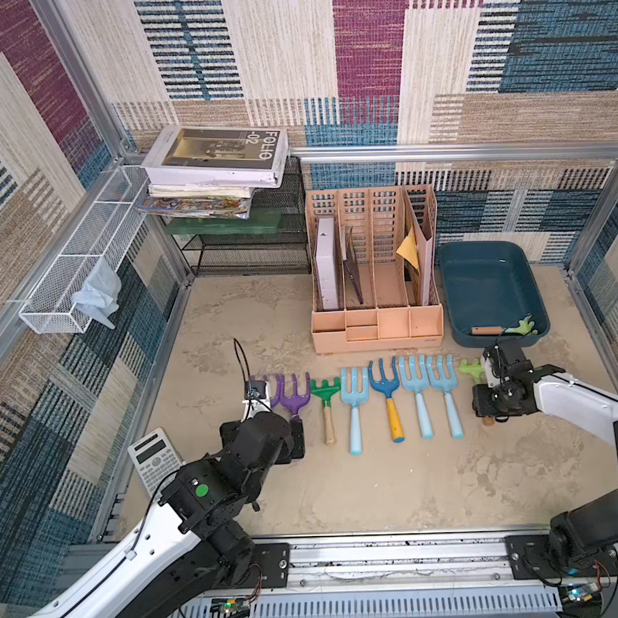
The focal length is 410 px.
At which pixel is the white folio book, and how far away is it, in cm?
(220, 157), 84.9 cm
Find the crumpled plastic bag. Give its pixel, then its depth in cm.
(97, 298), 67.2 cm
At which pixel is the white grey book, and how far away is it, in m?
(326, 251), 0.984 m
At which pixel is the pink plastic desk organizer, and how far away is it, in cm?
(365, 257), 122.3 cm
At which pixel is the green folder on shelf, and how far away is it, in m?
(258, 221), 1.032 m
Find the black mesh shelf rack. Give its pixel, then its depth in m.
(273, 233), 0.968 m
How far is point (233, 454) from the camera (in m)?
0.561
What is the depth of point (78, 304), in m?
0.654
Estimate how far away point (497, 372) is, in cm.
77.7
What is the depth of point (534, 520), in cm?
80.8
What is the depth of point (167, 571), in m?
0.589
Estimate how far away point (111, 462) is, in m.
0.915
